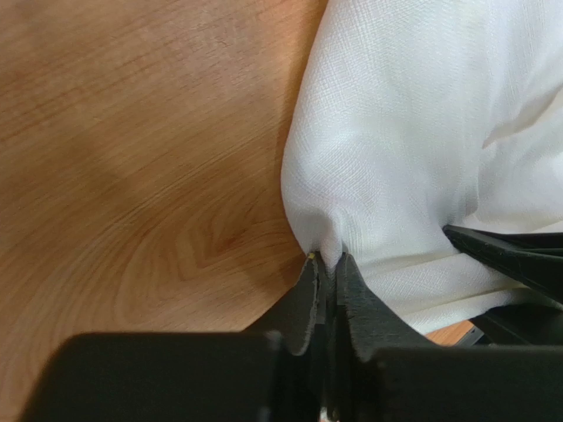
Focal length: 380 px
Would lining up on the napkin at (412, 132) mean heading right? Yes
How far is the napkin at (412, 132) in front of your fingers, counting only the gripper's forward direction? 4.3 cm
